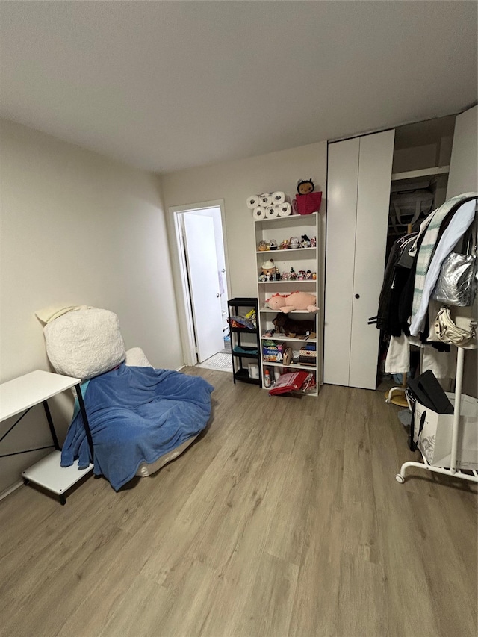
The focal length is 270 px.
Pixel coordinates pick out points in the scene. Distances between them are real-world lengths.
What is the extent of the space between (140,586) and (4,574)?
2.41 ft

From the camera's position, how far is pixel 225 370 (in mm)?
3576

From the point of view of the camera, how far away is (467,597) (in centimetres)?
116

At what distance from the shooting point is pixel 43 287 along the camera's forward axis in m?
2.02

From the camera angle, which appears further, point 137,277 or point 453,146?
point 137,277

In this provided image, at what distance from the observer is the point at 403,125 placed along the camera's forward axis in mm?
2209

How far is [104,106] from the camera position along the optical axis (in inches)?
66.7

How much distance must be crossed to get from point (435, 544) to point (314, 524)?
1.94 feet

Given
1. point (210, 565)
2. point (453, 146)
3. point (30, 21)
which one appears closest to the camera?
point (30, 21)

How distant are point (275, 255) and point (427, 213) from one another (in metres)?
1.52

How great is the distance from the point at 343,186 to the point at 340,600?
2.85 m

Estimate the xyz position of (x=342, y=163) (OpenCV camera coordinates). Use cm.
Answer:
(95, -143, 246)

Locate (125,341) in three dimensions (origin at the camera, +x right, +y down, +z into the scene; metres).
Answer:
(-1.18, 0.24, 2.78)

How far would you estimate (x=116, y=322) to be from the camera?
2.26m

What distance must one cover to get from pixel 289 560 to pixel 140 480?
1.09 meters

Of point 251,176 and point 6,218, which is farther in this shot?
point 251,176

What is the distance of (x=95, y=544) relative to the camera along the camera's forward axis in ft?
4.83

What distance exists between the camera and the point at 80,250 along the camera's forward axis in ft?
7.52

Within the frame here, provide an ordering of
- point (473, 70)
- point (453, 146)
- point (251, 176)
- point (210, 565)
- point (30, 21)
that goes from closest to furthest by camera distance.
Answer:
point (30, 21) < point (210, 565) < point (473, 70) < point (453, 146) < point (251, 176)

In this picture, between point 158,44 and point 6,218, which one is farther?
point 6,218

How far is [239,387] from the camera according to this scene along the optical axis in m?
3.12

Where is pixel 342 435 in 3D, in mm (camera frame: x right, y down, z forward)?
(849, 962, 2186)

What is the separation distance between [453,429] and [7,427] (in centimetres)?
284
